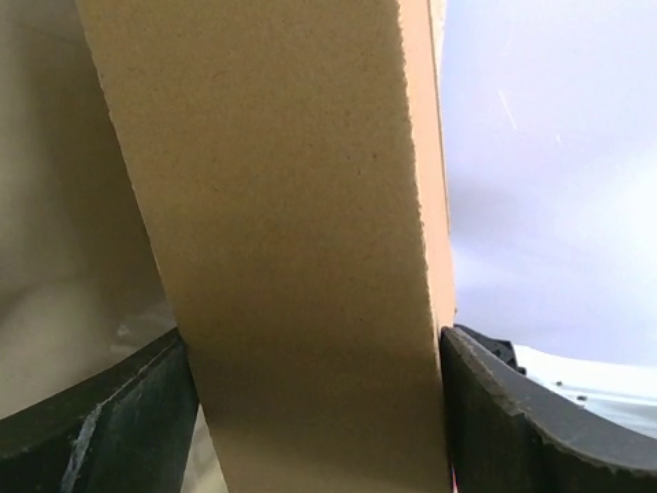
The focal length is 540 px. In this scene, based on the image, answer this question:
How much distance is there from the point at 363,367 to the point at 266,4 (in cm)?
7.8

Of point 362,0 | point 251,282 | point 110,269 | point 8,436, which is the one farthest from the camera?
point 110,269

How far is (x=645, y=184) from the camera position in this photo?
0.71m

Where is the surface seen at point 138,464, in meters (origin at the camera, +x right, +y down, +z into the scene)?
(-0.035, 0.040, 0.099)

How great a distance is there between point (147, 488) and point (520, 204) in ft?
2.50

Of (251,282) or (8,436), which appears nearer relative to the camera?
(8,436)

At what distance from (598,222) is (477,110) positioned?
239 millimetres

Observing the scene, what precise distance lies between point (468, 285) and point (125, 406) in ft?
2.66

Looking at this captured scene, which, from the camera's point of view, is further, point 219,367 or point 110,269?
point 110,269

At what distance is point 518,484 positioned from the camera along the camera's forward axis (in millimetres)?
77

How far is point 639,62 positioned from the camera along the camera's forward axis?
0.67 metres

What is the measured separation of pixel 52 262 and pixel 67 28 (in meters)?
0.07

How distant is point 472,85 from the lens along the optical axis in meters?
0.75

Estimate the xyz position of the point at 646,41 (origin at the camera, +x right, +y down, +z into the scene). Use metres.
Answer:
(0.406, -0.261, 0.657)

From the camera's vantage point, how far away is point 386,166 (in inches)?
4.13

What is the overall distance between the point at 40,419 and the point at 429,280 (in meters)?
0.07

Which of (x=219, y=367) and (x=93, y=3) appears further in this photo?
(x=219, y=367)

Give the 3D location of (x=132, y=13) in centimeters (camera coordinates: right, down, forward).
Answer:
(-3.9, -4.6, 10.6)

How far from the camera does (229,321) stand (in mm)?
124

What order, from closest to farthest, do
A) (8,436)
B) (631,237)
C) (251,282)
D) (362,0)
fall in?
(8,436)
(362,0)
(251,282)
(631,237)

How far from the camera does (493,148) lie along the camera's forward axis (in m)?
0.77

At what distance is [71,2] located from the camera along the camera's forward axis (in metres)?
0.16

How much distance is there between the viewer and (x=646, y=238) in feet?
2.41
